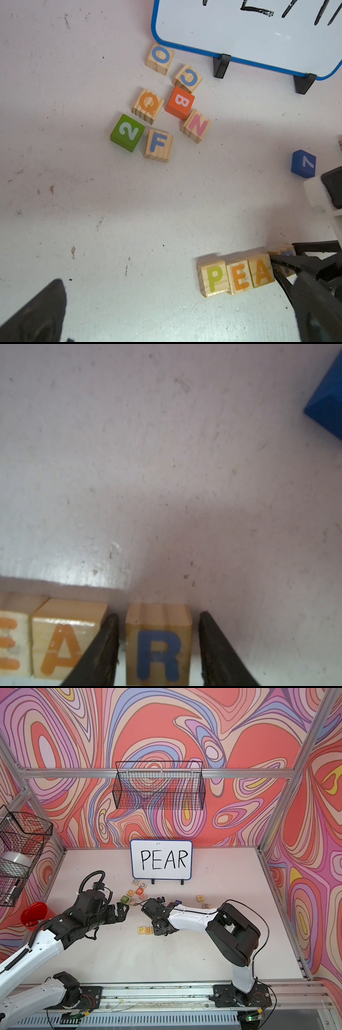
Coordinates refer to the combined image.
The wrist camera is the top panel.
Q1. How far is the spare blocks at pixel column 148, row 103 from the end effector fingertips? Report lengths in inches.
A1. 8.4 inches

